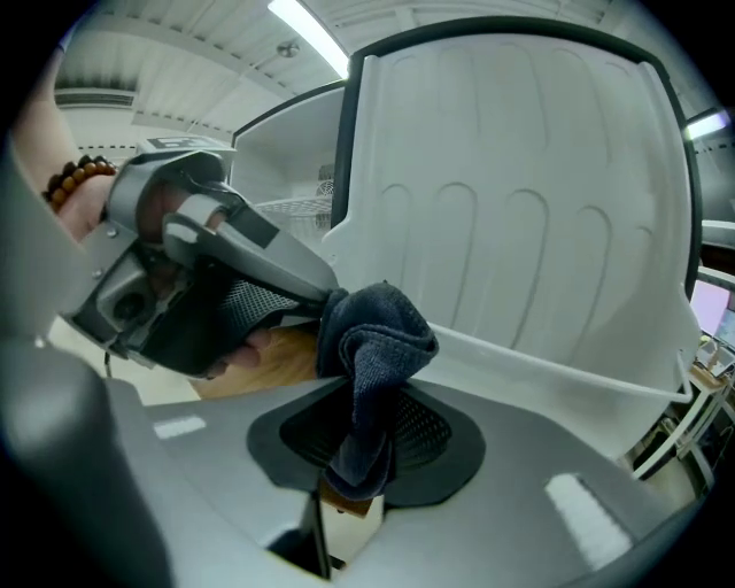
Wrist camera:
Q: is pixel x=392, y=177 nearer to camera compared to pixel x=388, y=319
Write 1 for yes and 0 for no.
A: 0
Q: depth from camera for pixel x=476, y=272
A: 14.0 cm
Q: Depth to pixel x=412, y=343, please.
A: 9.1 cm
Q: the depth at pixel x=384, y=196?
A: 17.3 cm
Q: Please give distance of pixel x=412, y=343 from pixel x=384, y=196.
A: 15.4 cm
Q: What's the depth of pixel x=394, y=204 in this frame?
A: 17.0 cm
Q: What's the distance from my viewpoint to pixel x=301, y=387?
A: 8.0 cm
